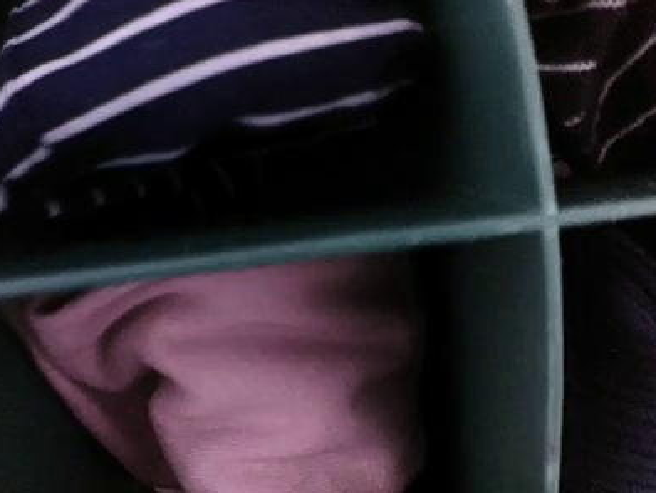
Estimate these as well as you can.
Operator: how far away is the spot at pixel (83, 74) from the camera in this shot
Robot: 6.3cm
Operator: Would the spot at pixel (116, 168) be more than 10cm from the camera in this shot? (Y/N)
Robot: N
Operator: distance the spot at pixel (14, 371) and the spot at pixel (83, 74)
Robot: 4.5cm
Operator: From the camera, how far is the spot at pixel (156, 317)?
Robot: 6.8cm
